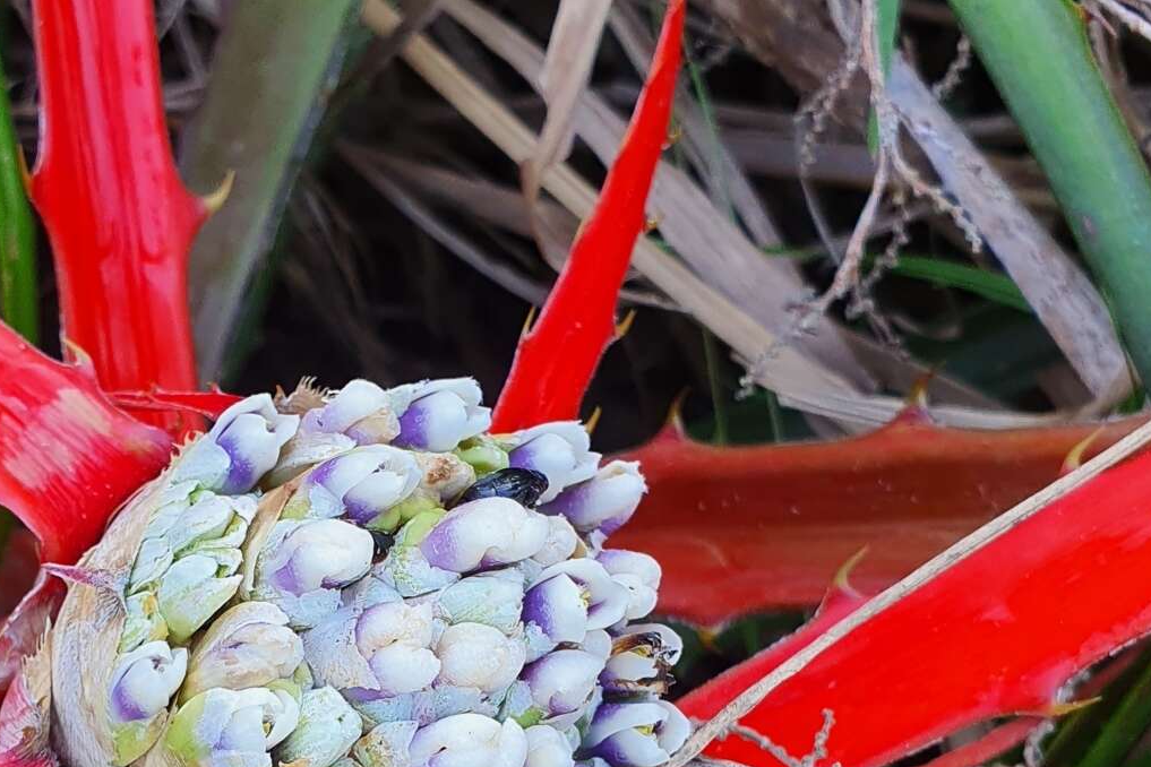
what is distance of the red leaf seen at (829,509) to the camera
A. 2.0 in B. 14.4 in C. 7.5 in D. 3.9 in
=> B. 14.4 in
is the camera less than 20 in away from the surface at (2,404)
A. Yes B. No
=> A. Yes
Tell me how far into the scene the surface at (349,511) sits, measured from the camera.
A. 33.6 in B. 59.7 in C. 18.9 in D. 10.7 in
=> D. 10.7 in
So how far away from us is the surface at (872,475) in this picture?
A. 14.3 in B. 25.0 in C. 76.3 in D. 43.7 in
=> A. 14.3 in
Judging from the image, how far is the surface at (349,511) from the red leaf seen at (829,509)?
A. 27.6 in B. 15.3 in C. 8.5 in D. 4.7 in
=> D. 4.7 in
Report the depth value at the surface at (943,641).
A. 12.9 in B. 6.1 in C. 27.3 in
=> A. 12.9 in
